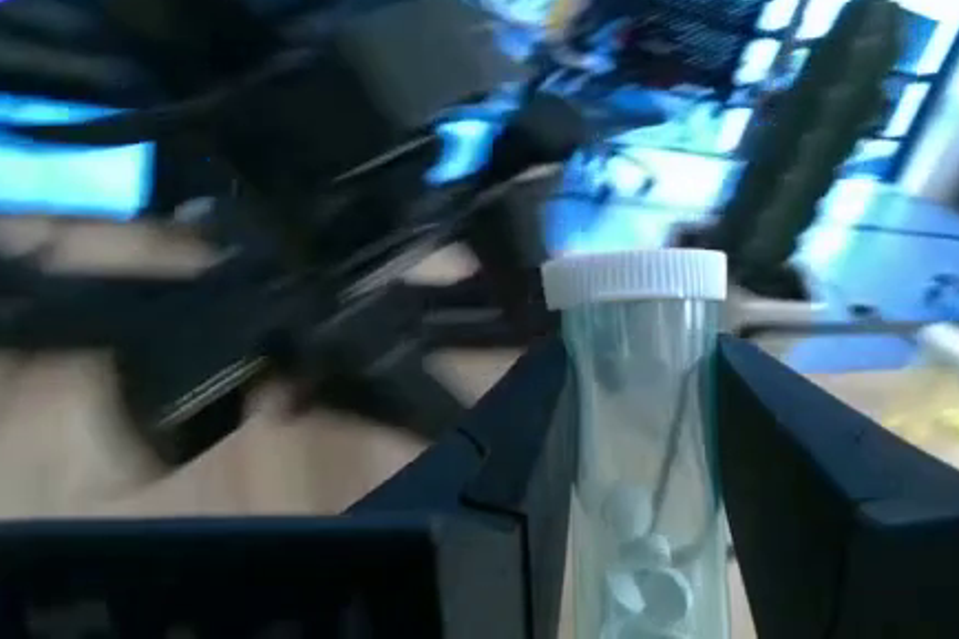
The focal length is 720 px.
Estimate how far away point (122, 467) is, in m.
0.385
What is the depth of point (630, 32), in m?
3.306
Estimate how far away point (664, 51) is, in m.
3.387
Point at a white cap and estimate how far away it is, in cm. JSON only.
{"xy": [635, 275], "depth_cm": 10.0}
